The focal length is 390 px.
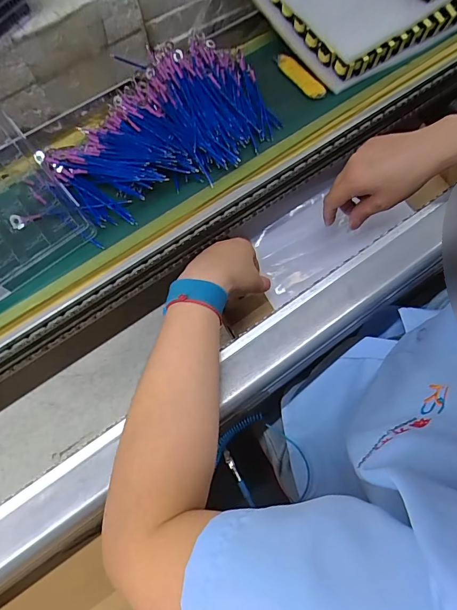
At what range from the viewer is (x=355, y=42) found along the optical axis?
429 mm

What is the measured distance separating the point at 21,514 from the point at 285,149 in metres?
0.418

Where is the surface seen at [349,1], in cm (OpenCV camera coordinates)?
(13.6, -34.2, 44.1)

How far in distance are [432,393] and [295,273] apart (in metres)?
0.256

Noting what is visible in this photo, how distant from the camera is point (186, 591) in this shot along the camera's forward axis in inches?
7.87

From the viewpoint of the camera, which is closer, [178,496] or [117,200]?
[178,496]

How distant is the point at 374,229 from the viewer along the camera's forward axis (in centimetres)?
50.3

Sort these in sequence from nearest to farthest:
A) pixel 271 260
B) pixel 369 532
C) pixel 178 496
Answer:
pixel 369 532, pixel 178 496, pixel 271 260

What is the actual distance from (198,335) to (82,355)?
23.2 cm

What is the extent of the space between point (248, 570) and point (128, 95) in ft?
1.537

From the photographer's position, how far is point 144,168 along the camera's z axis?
0.406m

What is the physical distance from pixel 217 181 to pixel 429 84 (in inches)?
11.52

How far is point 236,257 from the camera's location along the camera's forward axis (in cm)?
37.6

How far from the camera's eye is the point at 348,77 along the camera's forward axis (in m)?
0.447

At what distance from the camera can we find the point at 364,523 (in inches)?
6.85

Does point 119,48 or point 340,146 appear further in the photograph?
point 119,48

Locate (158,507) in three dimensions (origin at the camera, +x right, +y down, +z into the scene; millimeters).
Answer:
(-44, 126, 243)

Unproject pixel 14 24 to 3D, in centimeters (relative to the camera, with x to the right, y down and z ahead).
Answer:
(-24.0, -31.5, 44.0)

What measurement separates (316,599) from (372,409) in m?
0.168

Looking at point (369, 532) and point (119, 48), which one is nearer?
point (369, 532)

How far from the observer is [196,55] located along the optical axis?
1.520 feet

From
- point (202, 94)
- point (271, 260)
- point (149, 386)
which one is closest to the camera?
point (149, 386)

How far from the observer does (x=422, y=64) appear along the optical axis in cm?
46.5
